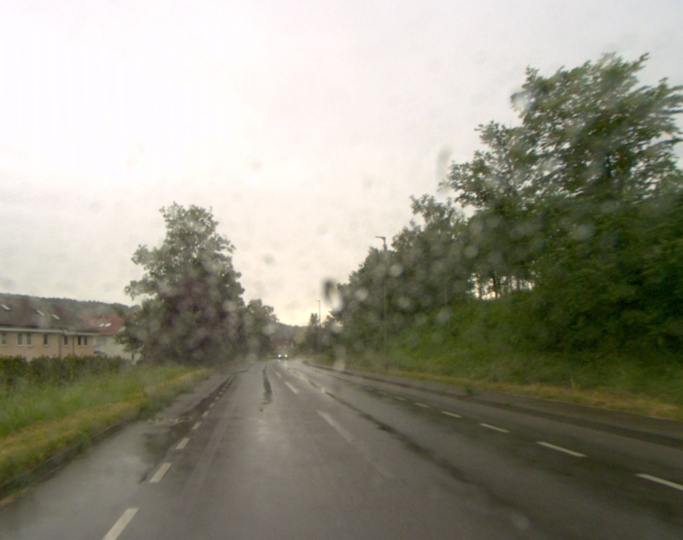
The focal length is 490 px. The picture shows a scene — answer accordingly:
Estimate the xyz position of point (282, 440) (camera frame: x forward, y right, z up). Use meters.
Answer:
(8.58, -1.11, -3.08)

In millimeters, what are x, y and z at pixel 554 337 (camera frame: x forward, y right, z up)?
(15175, 5874, -2020)

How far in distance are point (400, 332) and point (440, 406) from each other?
2757 cm

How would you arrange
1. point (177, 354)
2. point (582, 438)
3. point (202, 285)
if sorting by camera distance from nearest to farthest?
point (582, 438) → point (177, 354) → point (202, 285)

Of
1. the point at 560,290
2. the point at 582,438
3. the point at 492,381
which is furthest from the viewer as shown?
the point at 492,381

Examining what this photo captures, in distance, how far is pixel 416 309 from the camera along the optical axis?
44.2m

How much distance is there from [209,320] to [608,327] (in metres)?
28.3

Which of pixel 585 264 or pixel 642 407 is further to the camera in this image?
pixel 585 264

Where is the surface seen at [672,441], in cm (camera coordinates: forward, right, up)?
(786, 477, -257)

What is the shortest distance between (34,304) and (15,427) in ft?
174

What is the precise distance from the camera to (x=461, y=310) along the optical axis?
36.5 metres

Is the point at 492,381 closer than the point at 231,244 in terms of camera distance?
Yes

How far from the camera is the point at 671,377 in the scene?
10569 millimetres

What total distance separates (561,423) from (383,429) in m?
3.29

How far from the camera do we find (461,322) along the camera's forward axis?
31.9 meters

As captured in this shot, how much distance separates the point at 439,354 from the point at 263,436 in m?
18.1

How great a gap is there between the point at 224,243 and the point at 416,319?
60.9 ft

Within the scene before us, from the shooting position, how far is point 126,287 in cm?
4425

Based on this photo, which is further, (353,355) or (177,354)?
(353,355)

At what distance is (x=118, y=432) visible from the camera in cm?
876

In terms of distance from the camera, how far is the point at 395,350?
112 ft

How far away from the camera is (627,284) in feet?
43.9

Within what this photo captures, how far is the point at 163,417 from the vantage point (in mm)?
11690
